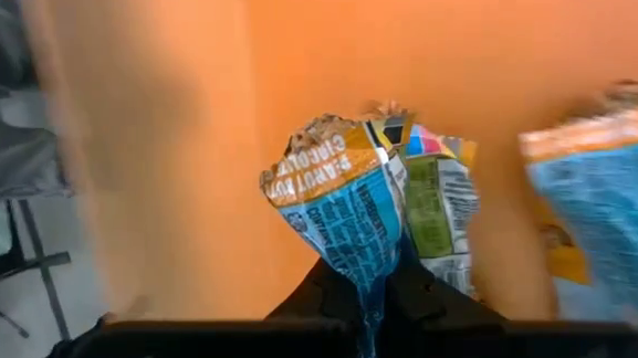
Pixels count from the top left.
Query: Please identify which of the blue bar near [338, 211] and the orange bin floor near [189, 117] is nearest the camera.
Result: blue bar
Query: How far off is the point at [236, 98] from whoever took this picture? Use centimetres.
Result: 14.0
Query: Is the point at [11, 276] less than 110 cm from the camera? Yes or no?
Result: no
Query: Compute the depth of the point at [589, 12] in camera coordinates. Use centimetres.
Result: 9.4
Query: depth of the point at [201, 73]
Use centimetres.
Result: 14.4
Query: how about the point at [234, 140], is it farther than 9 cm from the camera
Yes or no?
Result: yes
